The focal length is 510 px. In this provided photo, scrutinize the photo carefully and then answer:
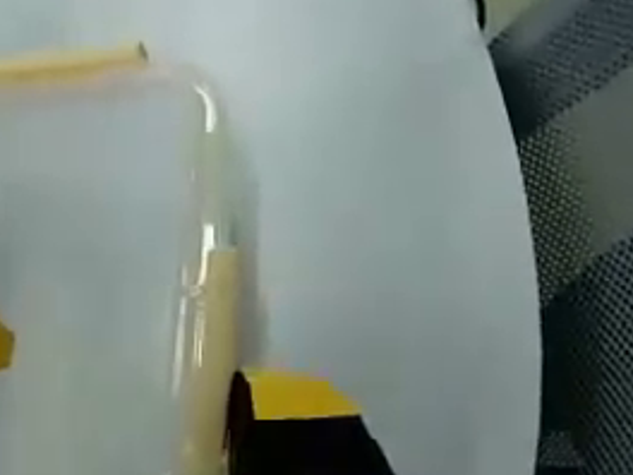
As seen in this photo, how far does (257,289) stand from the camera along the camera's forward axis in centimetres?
19.4

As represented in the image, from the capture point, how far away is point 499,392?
0.190m

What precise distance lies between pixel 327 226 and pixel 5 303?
0.451ft

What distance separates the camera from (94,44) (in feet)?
0.701

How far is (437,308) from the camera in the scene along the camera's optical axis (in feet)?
0.642

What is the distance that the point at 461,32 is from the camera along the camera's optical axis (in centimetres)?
22.3

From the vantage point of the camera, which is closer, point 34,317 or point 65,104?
point 34,317

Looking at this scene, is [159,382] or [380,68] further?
[380,68]

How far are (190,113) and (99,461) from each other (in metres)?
0.150

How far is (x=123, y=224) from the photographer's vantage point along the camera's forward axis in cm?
19.6

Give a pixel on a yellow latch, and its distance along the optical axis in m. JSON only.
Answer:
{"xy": [58, 65], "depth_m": 0.207}

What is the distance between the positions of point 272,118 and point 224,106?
22 mm

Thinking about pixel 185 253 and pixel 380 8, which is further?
pixel 380 8

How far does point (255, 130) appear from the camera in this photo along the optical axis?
20.7 cm

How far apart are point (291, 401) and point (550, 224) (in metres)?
0.182

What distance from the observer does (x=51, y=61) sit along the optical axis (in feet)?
0.679

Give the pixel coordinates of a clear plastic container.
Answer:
[77,274]

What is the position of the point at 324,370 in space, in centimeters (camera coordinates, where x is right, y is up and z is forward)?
(0.6, -5.0, 18.9)

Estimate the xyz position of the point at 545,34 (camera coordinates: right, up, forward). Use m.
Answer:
(0.112, 0.080, 0.203)
